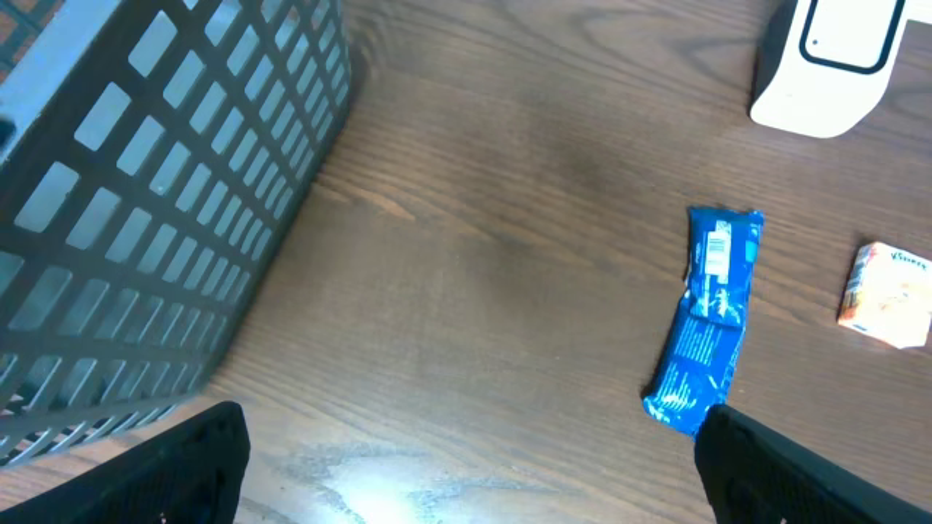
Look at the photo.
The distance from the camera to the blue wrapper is 37.6 cm.
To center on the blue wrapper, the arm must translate right.
